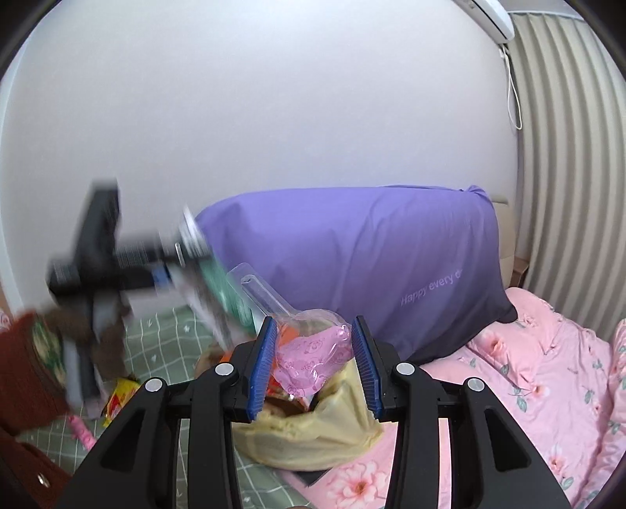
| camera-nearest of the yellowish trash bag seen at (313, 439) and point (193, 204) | the yellowish trash bag seen at (313, 439) |
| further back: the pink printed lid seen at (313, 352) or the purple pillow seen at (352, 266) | the purple pillow |
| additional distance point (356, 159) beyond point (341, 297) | 118 mm |
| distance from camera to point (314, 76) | 470 mm |
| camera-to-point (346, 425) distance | 252 mm |
